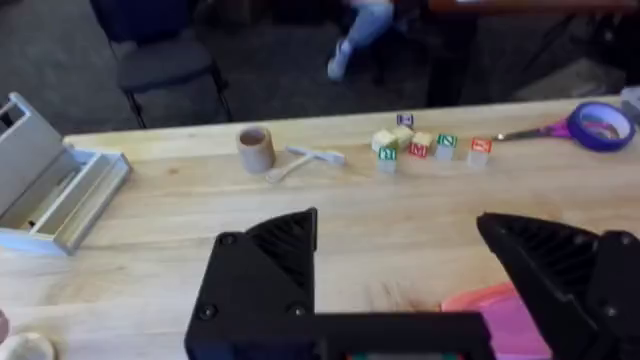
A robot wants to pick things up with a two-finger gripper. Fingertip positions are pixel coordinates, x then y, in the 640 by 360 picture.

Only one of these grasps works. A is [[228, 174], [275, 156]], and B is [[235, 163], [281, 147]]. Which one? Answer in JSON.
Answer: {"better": "B", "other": "slips"}

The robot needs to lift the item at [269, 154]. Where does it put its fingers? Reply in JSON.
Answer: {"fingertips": [[234, 155], [278, 145]]}

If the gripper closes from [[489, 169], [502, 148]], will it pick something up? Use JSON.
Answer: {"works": false, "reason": "slips"}

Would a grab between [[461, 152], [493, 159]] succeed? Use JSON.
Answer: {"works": true}

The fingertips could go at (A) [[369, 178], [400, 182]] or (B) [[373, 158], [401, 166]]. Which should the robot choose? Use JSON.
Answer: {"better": "B", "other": "misses"}

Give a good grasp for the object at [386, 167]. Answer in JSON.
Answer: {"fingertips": [[371, 163], [401, 165]]}

